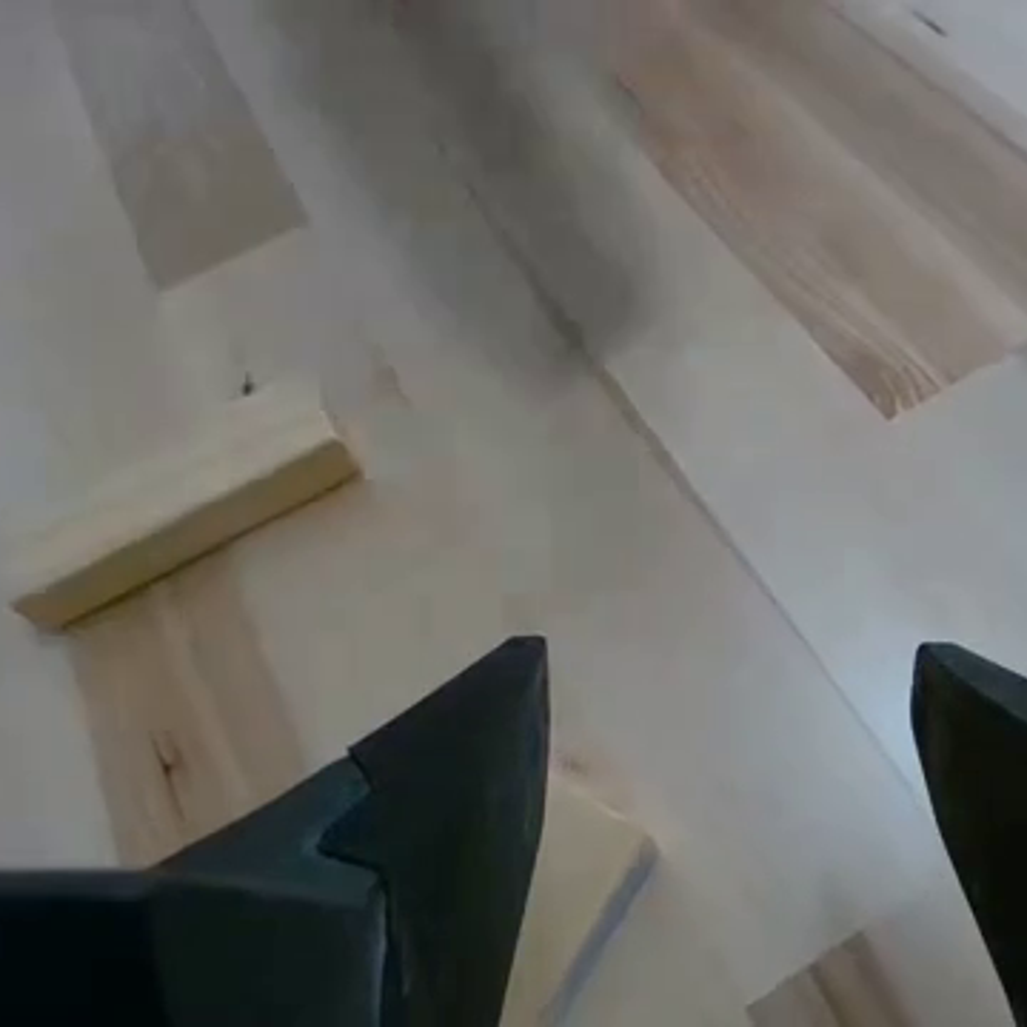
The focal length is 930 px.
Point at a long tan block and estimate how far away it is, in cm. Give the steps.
Pixel: (186, 500)
Edges: (16, 585), (329, 421)
Span in pixels = √((329 − 16)² + (585 − 421)²) = 353 px
Physical span ≈ 7.3 cm
Depth = focal length × physical span ÷ span in pixels = 930 × 7.3 ÷ 353 = 19.2 cm
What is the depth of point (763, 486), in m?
0.20
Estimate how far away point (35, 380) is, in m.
0.24
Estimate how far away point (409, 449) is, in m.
0.21
